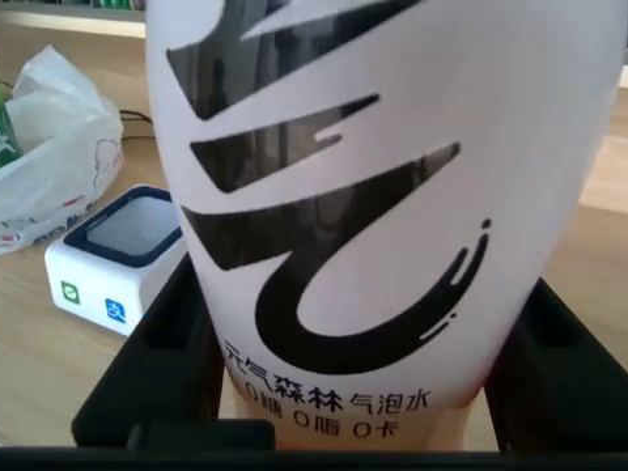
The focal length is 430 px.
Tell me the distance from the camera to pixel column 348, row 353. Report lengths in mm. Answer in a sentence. I'd say 68 millimeters.
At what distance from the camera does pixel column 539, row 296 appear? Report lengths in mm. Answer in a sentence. The camera is 89 millimeters from pixel column 539, row 296.
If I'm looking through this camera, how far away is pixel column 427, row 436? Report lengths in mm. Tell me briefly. About 83 millimeters from the camera.
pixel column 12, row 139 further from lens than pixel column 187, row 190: yep
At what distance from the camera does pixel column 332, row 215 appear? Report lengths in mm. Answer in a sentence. Its depth is about 57 millimeters.
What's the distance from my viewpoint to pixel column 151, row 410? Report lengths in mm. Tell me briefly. 66 millimeters or so.
